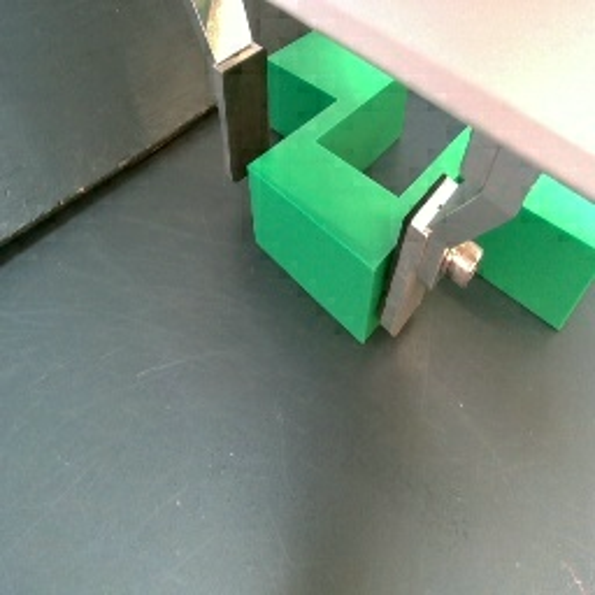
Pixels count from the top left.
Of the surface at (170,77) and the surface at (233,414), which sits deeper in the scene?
The surface at (170,77)
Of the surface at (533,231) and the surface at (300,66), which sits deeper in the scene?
The surface at (300,66)
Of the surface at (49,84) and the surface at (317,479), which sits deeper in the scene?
The surface at (49,84)
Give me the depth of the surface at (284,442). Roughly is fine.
5 inches
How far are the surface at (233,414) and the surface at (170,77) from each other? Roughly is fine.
6 inches
